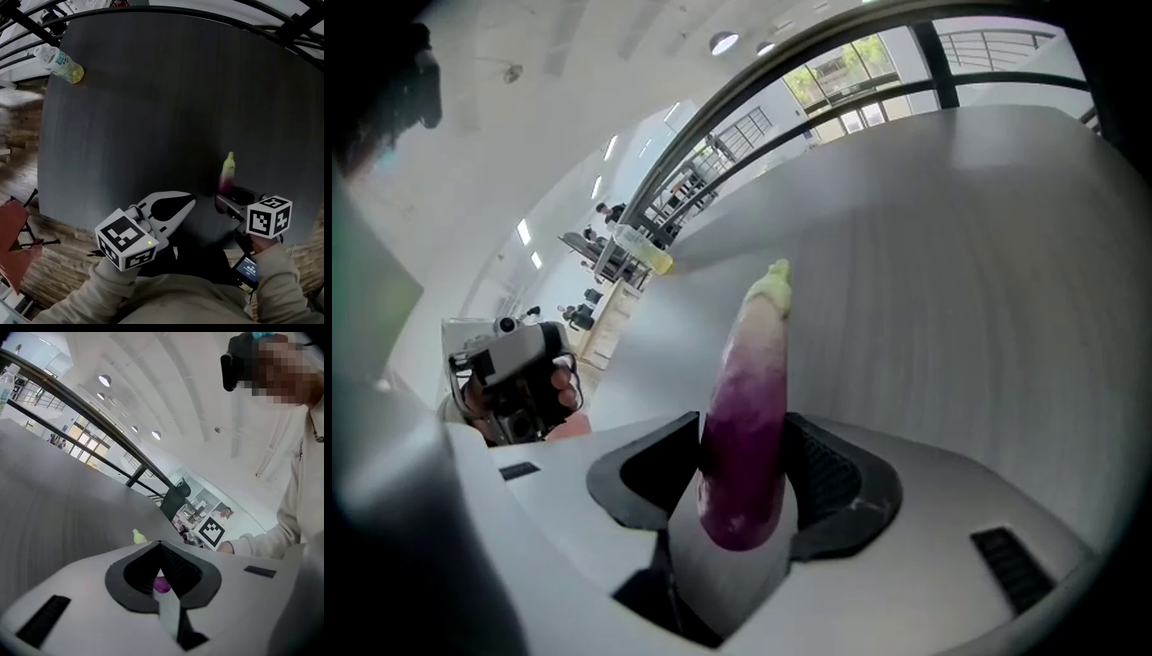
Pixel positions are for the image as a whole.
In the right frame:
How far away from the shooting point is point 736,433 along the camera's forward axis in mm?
81

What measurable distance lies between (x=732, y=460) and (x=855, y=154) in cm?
44.5

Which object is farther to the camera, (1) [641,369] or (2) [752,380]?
(1) [641,369]

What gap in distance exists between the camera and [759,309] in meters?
0.104

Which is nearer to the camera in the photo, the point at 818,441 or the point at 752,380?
the point at 818,441

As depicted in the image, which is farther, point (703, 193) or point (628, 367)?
point (703, 193)

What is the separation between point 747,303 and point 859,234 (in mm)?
165

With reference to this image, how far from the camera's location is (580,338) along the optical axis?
1.509 meters

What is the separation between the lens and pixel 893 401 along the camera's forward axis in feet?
0.326

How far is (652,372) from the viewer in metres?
0.321

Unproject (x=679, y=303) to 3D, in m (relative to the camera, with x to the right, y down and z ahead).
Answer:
(-0.133, -0.032, 0.383)

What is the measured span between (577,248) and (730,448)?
326.3cm

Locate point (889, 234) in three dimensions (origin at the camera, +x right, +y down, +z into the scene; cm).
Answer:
(14.4, -8.4, 15.7)

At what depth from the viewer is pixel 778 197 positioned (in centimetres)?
33.5

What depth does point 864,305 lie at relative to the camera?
5.70 inches

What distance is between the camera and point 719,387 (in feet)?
0.303

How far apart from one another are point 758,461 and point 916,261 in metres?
0.188
